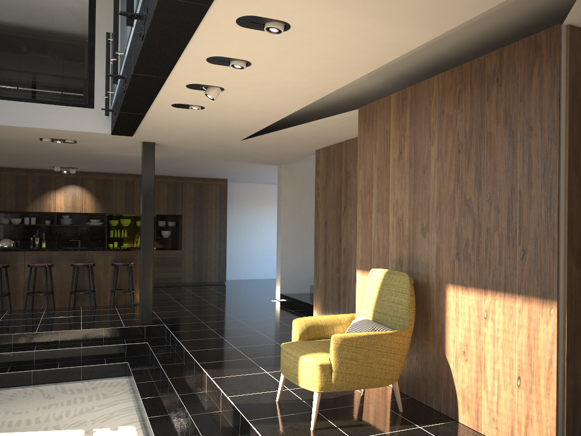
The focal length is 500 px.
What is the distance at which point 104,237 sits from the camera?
12.6 m

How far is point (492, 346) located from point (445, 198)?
1156 millimetres

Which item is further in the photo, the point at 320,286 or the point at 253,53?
the point at 320,286

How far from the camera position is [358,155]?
519cm

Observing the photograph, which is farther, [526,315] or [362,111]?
[362,111]

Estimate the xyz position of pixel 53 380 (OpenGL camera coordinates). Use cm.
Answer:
(-297, -195, -632)

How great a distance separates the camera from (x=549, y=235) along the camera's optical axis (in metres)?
3.07

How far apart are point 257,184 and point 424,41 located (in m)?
11.0

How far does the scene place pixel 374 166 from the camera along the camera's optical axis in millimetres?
4915

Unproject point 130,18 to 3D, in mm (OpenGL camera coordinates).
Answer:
(-1068, 1379, -3364)

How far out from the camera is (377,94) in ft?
19.2

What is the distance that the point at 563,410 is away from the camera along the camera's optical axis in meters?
3.04

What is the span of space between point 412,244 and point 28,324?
5818 mm

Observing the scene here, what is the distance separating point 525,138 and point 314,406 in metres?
2.33

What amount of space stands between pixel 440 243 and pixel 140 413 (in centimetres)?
352

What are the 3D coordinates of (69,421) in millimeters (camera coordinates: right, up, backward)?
(-2240, -1991, -5098)

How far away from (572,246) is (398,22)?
5.63 ft

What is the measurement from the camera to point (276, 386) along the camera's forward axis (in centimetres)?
456

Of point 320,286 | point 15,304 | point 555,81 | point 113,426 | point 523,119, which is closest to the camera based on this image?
point 555,81

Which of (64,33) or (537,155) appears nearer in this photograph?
(537,155)

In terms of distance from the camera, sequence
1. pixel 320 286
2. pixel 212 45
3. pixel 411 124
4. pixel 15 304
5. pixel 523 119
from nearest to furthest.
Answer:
1. pixel 523 119
2. pixel 212 45
3. pixel 411 124
4. pixel 320 286
5. pixel 15 304

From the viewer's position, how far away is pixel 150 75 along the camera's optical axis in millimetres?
4136

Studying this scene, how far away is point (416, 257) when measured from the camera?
4.27 meters
